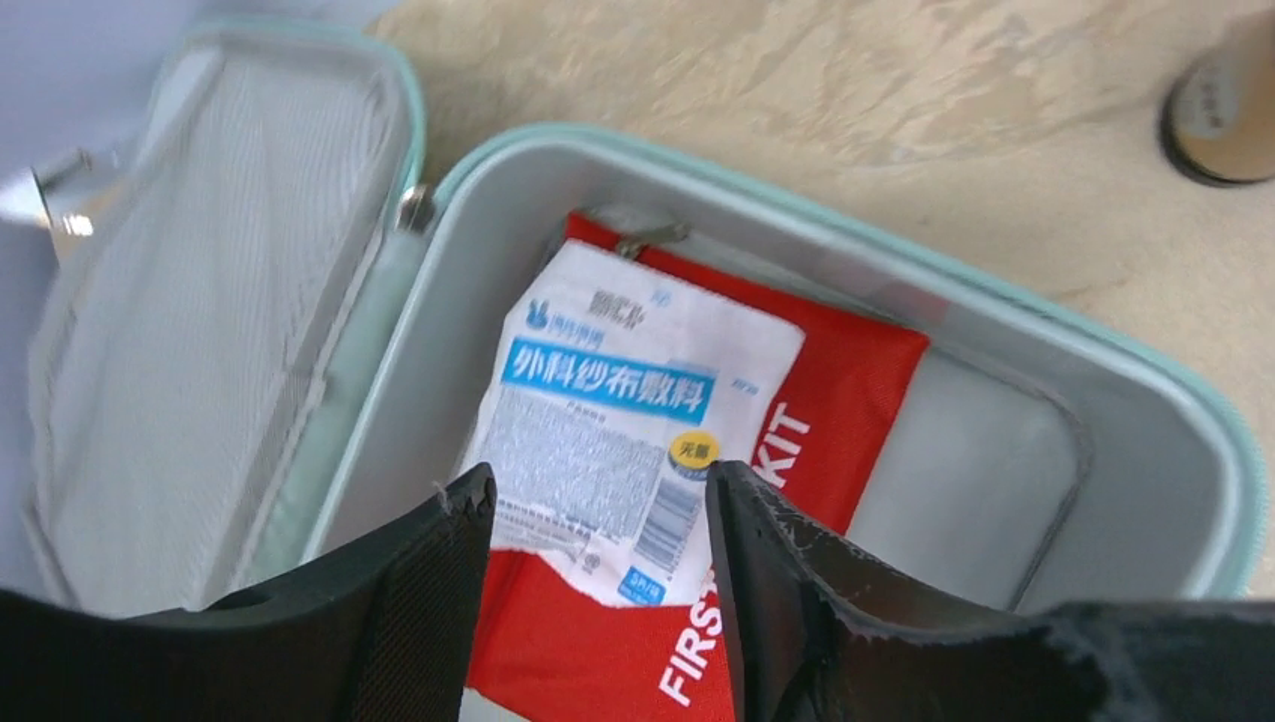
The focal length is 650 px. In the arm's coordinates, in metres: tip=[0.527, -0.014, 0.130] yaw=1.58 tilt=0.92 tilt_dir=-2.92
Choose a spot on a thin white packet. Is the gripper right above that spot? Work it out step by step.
Thin white packet: at (644, 364)
Where the gripper would land: (674, 455)
Gap right in the picture ≈ -0.010 m
Gap up in the picture ≈ 0.030 m
Picture right, in the arm's axes = (cos(yaw), sin(yaw)) = (cos(1.58), sin(1.58)) = (-0.009, 1.000)
Picture up, in the arm's axes = (-sin(yaw), cos(yaw)) = (-1.000, -0.009)
Move = gap right · picture right + gap up · picture up = -0.010 · (-0.009, 1.000) + 0.030 · (-1.000, -0.009) = (-0.030, -0.010) m
Target = tip + move = (0.527, -0.014) + (-0.030, -0.010) = (0.497, -0.024) m
Distance to move = √((-0.030)² + (-0.010)²) = 0.032 m
Lined up (within 0.02 m)? 0.032 ≥ 0.02, so no
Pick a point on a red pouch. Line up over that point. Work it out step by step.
Red pouch: at (582, 661)
Where the gripper would land: (674, 455)
Gap right in the picture ≈ -0.041 m
Gap up in the picture ≈ -0.080 m
Picture right, in the arm's axes = (cos(yaw), sin(yaw)) = (cos(1.58), sin(1.58)) = (-0.009, 1.000)
Picture up, in the arm's axes = (-sin(yaw), cos(yaw)) = (-1.000, -0.009)
Move = gap right · picture right + gap up · picture up = -0.041 · (-0.009, 1.000) + (-0.080) · (-1.000, -0.009) = (0.080, -0.040) m
Target = tip + move = (0.527, -0.014) + (0.080, -0.040) = (0.607, -0.054) m
Distance to move = √(0.080² + (-0.040)²) = 0.089 m
Lined up to begin with (within 0.02 m)? 0.089 ≥ 0.02, so no
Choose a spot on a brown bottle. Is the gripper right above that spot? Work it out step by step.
Brown bottle: at (1220, 104)
Where the gripper would land: (674, 455)
Gap right in the picture ≈ 0.161 m
Gap up in the picture ≈ 0.106 m
Picture right, in the arm's axes = (cos(yaw), sin(yaw)) = (cos(1.58), sin(1.58)) = (-0.009, 1.000)
Picture up, in the arm's axes = (-sin(yaw), cos(yaw)) = (-1.000, -0.009)
Move = gap right · picture right + gap up · picture up = 0.161 · (-0.009, 1.000) + 0.106 · (-1.000, -0.009) = (-0.107, 0.160) m
Target = tip + move = (0.527, -0.014) + (-0.107, 0.160) = (0.420, 0.146) m
Distance to move = √((-0.107)² + 0.160²) = 0.192 m
Lined up (within 0.02 m)? 0.192 ≥ 0.02, so no
